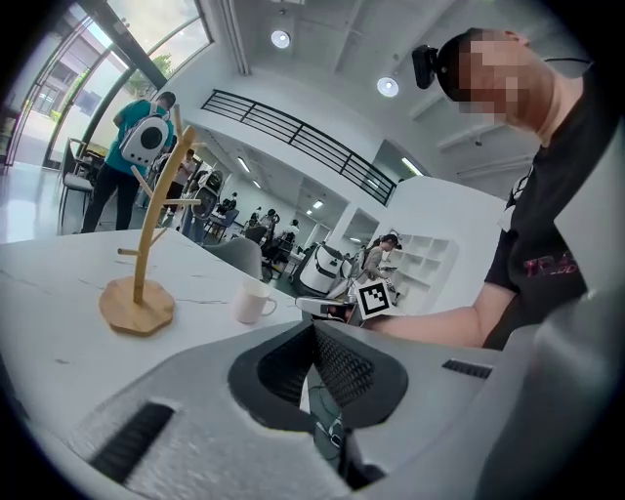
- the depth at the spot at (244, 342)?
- 0.07 meters
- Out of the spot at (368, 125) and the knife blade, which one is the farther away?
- I'd need a view that shows the knife blade, and this one doesn't.
